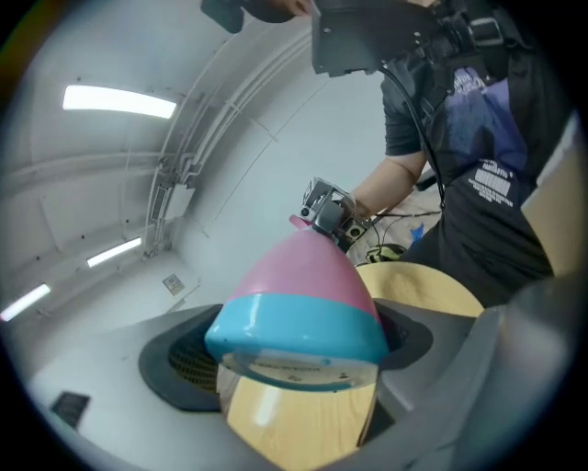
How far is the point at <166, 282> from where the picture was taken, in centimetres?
326.0 centimetres
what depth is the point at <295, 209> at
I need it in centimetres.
264.9 centimetres
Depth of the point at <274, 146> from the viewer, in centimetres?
233.5 centimetres
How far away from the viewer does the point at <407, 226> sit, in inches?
60.6 inches
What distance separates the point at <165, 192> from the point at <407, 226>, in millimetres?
4332 millimetres
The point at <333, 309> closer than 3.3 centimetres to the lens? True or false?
False
